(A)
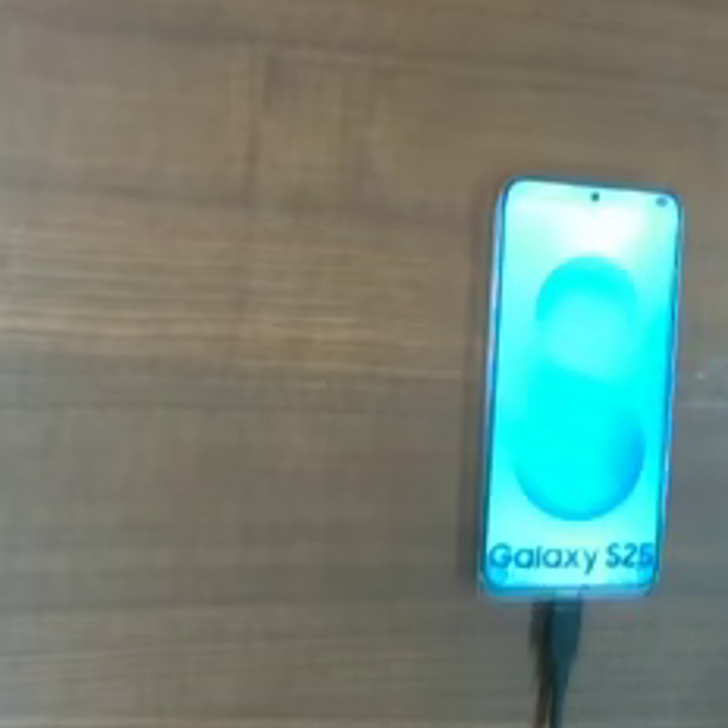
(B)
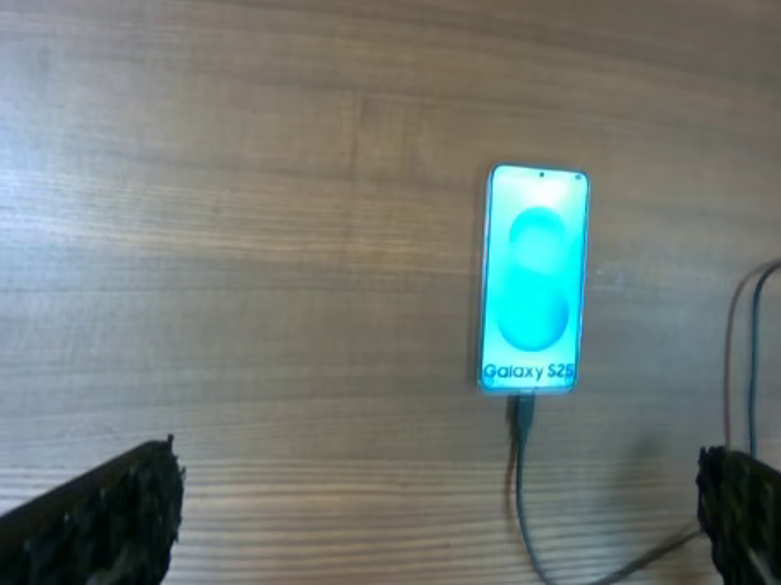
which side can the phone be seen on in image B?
Right
